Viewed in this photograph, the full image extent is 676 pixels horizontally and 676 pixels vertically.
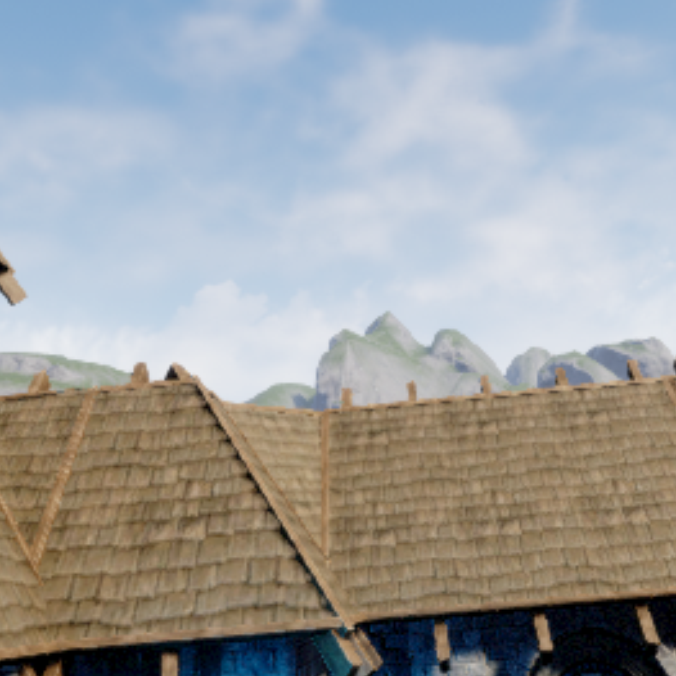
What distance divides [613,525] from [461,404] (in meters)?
3.14

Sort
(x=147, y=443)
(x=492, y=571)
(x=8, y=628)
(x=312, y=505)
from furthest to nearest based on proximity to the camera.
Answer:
(x=312, y=505)
(x=492, y=571)
(x=147, y=443)
(x=8, y=628)

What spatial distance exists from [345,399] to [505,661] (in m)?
4.92

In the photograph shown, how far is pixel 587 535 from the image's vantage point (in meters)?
12.5

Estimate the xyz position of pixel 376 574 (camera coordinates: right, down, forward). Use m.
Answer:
(0.54, 3.17, 12.46)

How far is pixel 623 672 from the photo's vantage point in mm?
12159

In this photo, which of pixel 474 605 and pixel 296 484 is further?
pixel 296 484

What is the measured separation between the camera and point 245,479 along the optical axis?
1072 centimetres

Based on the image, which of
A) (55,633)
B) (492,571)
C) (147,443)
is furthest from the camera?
(492,571)

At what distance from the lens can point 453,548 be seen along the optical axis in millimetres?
12596

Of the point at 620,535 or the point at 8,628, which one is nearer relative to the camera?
the point at 8,628

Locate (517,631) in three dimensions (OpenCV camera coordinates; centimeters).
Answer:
(245, 381, 1218)

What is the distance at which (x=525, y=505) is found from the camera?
42.6ft

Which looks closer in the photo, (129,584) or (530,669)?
(129,584)

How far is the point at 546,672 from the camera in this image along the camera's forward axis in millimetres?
12103

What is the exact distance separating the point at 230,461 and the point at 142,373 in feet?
8.07

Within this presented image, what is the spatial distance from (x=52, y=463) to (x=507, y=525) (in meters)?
6.45

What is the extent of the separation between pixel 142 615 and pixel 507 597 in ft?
16.5

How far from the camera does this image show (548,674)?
12.1 metres

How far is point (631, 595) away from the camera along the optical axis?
11.7 metres

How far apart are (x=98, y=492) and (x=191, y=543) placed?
155 centimetres

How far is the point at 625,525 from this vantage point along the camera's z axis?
41.1ft

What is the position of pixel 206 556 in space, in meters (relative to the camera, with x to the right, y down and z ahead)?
(-1.47, 2.34, 9.94)
